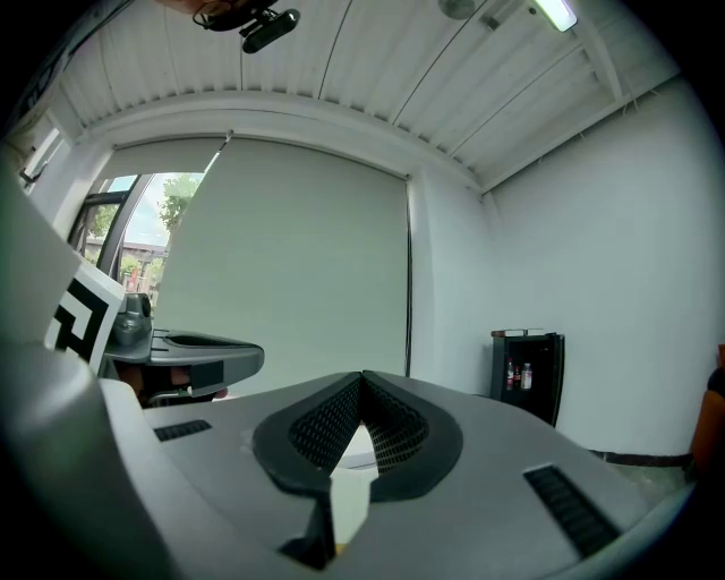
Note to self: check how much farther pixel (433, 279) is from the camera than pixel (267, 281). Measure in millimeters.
180

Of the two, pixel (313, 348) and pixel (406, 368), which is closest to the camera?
pixel (313, 348)

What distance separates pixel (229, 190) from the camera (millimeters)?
953

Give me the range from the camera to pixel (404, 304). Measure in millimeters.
1273

